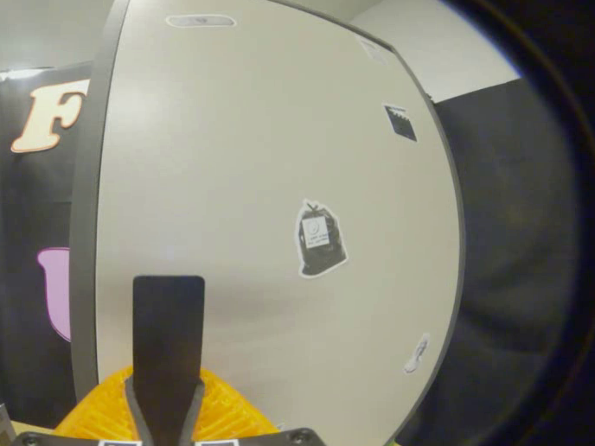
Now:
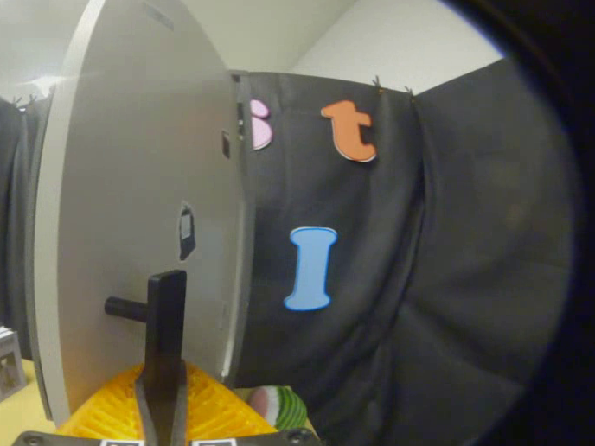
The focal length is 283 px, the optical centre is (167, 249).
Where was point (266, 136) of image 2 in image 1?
hidden
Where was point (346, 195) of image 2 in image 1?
hidden
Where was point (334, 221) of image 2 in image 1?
hidden
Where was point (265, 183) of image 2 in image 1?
hidden
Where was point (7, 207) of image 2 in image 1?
out of view
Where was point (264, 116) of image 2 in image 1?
hidden
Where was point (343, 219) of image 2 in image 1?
hidden
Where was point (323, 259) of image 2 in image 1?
hidden
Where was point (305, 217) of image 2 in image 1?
hidden
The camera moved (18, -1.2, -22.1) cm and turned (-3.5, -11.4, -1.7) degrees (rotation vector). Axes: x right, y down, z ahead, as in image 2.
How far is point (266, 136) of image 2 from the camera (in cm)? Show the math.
Same point in image 1: hidden, so can't triangulate
Depth by eye ≈ 83.0 cm
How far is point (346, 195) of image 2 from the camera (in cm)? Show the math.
Same point in image 1: hidden, so can't triangulate
Depth by eye ≈ 77.2 cm
